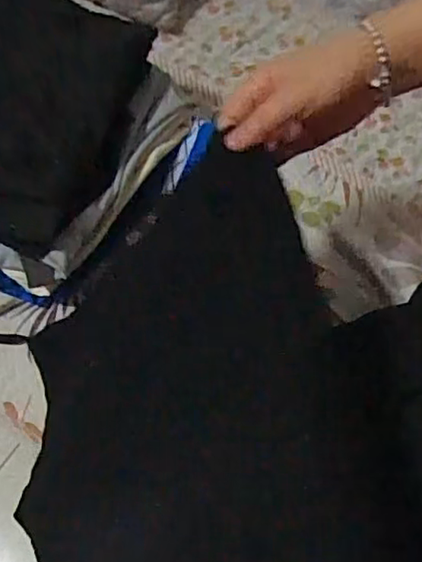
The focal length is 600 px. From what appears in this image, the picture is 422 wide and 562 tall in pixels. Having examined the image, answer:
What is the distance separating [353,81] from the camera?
1.482 feet

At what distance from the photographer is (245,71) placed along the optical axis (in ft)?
2.542

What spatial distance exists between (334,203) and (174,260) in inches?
7.48

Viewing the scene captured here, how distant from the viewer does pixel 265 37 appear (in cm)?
79.5

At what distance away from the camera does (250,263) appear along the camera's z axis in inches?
25.01

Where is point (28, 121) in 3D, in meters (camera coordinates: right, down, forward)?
(-0.167, -0.138, 0.587)

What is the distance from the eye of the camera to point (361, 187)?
2.306ft

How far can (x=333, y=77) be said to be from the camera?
45.9 centimetres

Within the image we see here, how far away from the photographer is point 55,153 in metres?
0.591

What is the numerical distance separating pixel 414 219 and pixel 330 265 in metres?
0.120

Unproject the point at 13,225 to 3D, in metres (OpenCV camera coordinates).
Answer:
(-0.177, -0.043, 0.556)

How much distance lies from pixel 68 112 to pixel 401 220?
365mm

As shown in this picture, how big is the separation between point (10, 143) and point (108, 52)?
0.143 m

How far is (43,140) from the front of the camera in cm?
58.9

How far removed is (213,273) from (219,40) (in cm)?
31.2

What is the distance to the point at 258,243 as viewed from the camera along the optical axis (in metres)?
0.632

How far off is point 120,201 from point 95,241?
0.047 m

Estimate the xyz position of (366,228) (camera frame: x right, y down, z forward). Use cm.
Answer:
(17.0, -4.9, 68.0)
